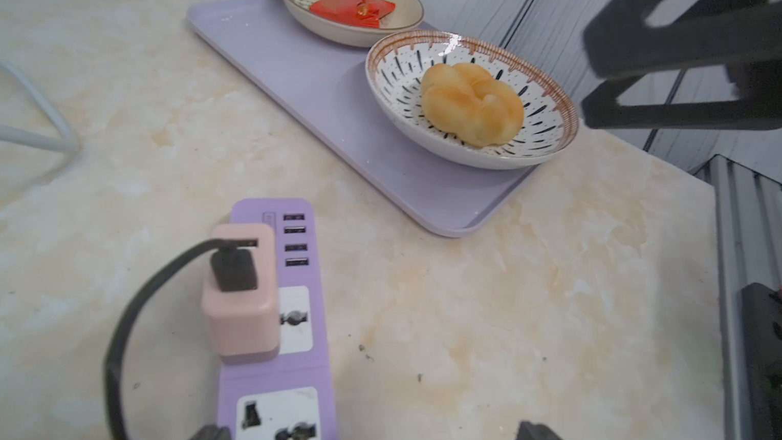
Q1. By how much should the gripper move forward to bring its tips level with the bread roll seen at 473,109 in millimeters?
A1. 240 mm.

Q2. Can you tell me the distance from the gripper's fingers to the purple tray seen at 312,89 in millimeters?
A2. 291 mm.

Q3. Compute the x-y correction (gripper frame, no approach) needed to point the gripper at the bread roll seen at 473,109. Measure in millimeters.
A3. 98 mm to the right and 40 mm up.

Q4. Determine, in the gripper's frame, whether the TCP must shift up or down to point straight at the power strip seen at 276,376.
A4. Down.

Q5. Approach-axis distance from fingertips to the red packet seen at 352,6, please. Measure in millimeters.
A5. 416 mm.

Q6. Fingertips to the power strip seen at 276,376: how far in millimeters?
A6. 59 mm.

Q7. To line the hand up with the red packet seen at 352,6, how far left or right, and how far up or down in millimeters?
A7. 5 mm to the left and 124 mm up.

